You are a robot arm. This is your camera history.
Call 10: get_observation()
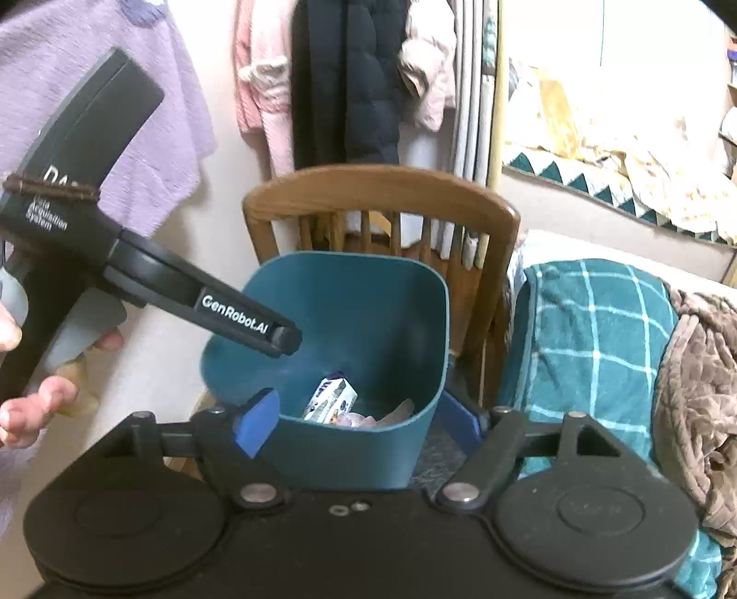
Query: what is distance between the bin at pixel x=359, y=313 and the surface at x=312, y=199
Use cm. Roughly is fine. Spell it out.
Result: Twenty-one centimetres
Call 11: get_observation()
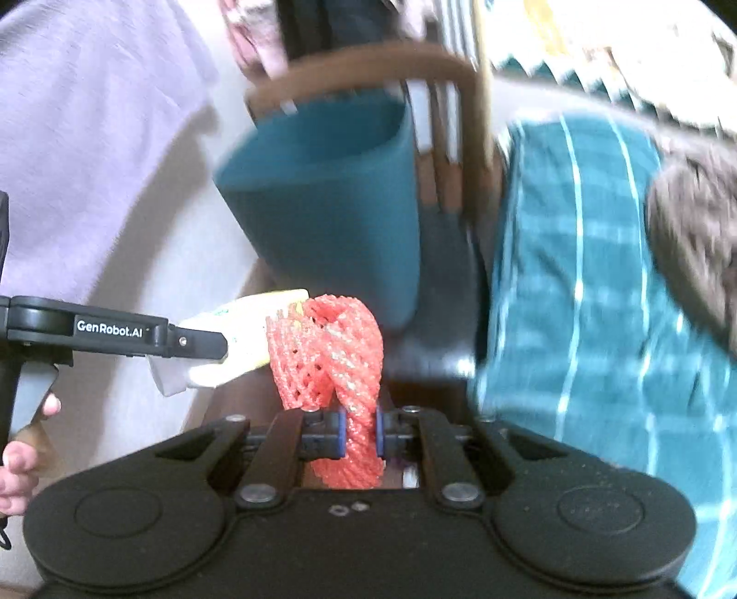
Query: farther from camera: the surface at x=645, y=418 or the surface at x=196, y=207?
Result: The surface at x=196, y=207
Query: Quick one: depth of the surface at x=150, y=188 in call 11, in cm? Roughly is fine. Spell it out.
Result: Seventy-two centimetres
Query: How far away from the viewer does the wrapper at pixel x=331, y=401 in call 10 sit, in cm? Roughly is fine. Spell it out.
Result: Fifty-one centimetres
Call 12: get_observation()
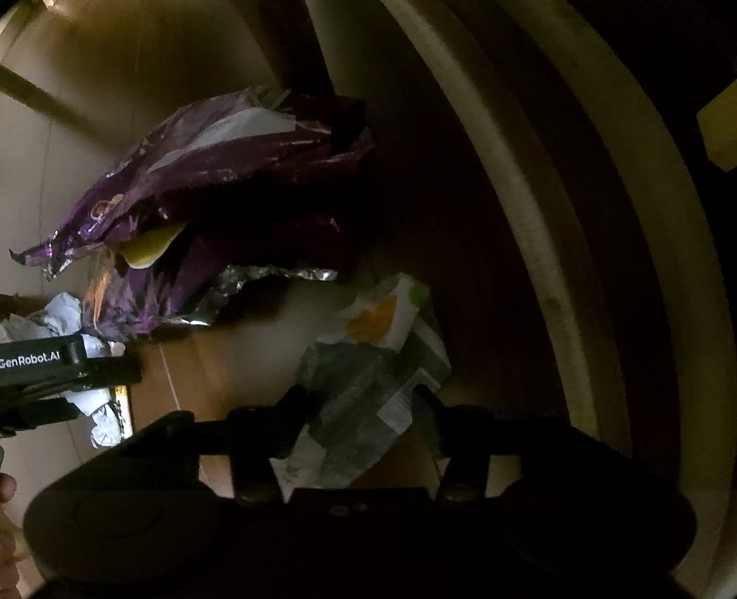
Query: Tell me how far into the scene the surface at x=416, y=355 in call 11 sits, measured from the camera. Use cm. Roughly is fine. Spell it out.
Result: Forty-seven centimetres
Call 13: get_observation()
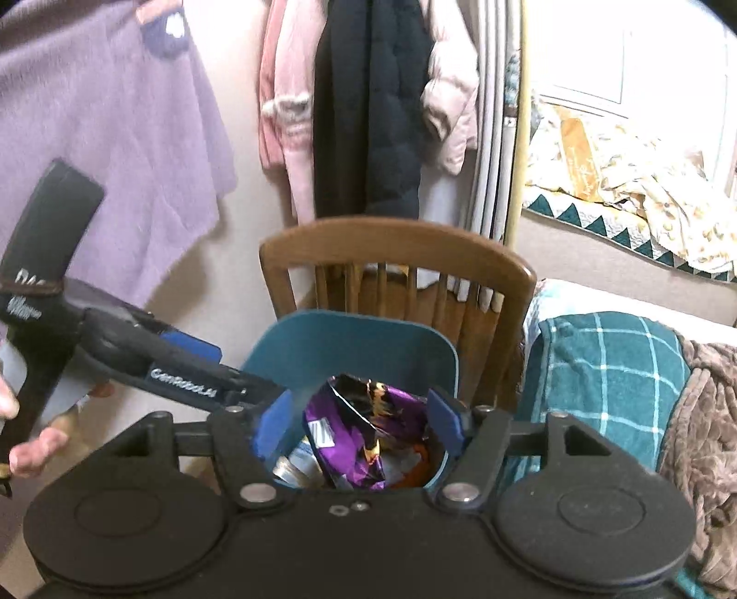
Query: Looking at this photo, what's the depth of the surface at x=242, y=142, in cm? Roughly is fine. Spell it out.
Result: Eighty-six centimetres
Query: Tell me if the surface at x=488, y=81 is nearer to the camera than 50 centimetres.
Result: No
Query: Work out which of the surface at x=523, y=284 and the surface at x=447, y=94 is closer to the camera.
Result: The surface at x=523, y=284
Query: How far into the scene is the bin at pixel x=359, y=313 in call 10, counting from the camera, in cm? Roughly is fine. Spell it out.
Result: Forty-six centimetres
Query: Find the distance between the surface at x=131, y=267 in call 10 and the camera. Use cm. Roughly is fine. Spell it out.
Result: Ten centimetres
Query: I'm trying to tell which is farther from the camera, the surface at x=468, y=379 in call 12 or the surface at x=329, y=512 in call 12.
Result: The surface at x=468, y=379 in call 12
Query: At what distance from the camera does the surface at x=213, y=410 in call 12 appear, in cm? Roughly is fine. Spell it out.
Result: Eighteen centimetres
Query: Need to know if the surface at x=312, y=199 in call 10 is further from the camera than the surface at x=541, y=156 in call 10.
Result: No
